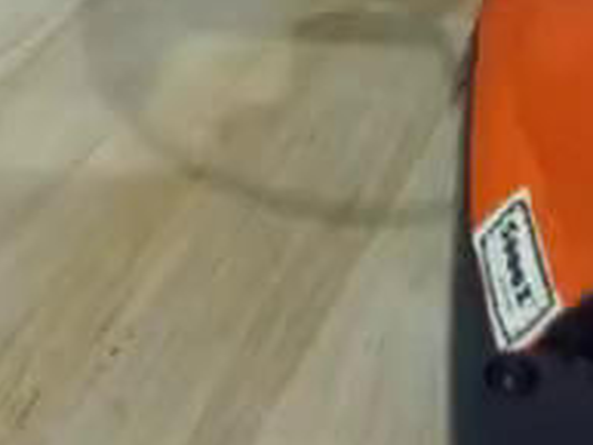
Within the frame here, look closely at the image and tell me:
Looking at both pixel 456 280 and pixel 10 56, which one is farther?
pixel 10 56

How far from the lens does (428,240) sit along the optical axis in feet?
1.035

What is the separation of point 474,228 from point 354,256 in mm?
54

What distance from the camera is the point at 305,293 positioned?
30.3 cm

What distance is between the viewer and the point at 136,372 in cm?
28.6

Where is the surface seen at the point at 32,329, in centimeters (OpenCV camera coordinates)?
(-6.6, 2.8, 29.8)

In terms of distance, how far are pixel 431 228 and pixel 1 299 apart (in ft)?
0.384

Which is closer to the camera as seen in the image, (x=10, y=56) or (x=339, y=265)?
(x=339, y=265)

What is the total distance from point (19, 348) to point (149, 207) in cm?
5.8

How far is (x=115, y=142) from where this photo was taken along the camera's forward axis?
0.351m

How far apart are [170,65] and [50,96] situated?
3.9 cm

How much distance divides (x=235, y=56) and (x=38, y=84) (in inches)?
2.48

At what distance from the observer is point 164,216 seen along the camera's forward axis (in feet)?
1.072

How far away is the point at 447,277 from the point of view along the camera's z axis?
304 mm

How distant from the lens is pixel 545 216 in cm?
22.0

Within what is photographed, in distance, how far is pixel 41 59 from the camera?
0.382 meters

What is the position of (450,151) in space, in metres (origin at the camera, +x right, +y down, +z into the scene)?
(0.048, -0.022, 0.342)

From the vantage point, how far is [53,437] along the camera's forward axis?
273 millimetres

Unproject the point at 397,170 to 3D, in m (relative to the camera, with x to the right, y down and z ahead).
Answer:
(0.031, -0.016, 0.338)

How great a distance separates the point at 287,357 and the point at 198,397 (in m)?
0.024
